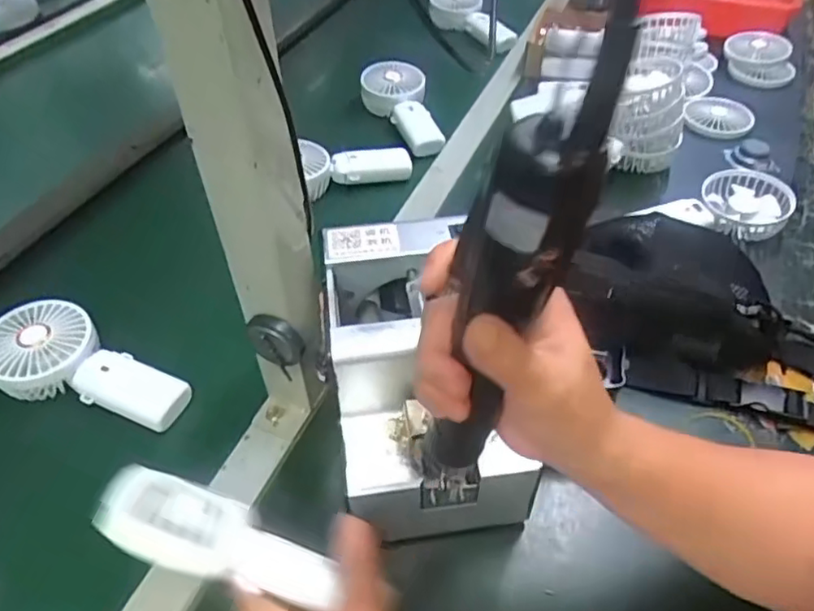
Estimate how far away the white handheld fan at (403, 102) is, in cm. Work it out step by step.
Edges: (386, 60), (417, 157)
True size ≈ 13.9 cm
Size in pixels = √((417 - 386)² + (157 - 60)²) = 102 px
Focal length ≈ 620 px
Depth = focal length × true size / size in pixels = 620 × 13.9 / 102 = 84.5 cm
